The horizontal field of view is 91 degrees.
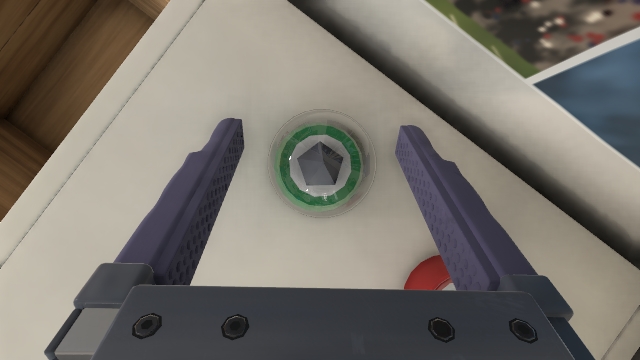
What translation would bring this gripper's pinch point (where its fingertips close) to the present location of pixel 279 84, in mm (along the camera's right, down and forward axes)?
(-25, -34, 22)

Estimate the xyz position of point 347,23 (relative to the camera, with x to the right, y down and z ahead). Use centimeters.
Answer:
(1.7, -9.9, 19.9)

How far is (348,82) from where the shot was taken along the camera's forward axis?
0.190 meters

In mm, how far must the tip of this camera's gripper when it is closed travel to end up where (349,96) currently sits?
40

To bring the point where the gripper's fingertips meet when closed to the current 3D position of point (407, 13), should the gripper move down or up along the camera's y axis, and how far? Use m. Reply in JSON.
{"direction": "up", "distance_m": 0.058}

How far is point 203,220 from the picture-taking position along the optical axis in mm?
103

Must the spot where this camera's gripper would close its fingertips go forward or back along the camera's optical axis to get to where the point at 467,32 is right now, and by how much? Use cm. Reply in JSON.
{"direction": "back", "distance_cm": 2.9}

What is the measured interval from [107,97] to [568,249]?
0.965 ft

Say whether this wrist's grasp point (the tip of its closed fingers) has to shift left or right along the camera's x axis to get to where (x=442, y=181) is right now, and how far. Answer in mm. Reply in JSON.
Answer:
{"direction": "right", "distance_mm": 45}

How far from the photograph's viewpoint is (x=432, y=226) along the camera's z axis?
0.384 ft

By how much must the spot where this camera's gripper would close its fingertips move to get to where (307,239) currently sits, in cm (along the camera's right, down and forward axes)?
(-0.8, 5.9, 2.3)

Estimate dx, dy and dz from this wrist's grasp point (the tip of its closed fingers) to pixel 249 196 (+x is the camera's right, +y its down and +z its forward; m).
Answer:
(-0.043, 0.033, 0.022)

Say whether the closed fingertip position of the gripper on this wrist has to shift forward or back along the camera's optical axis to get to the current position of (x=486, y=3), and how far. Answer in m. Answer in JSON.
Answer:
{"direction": "back", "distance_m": 0.048}

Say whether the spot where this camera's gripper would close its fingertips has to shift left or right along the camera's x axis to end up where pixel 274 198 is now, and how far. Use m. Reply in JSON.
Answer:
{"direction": "left", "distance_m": 0.028}

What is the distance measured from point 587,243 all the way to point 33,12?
75.9 cm

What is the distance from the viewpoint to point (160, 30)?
0.610 feet

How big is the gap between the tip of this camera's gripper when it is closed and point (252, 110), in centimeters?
5.0

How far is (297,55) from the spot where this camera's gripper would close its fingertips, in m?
0.058

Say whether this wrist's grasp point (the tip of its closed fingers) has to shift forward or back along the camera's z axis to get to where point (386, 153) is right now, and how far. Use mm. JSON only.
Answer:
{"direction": "forward", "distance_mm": 25}

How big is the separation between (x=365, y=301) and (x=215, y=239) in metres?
0.146
